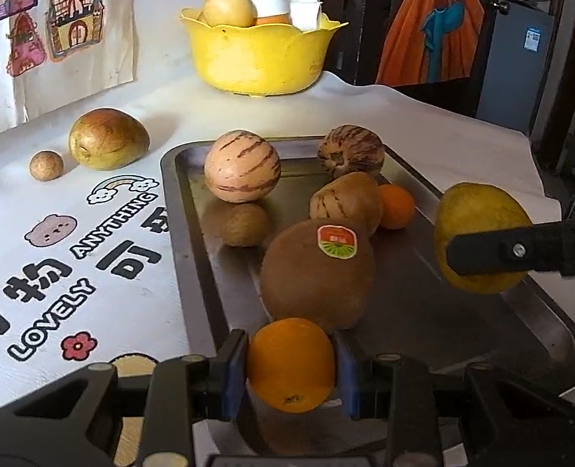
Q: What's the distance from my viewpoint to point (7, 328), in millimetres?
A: 185 millimetres
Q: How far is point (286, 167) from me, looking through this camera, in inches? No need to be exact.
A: 14 inches
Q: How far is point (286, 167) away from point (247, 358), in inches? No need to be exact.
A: 9 inches
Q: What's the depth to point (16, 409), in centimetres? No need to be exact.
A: 7 centimetres
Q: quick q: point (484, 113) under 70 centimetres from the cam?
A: no
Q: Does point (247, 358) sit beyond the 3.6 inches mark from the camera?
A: yes
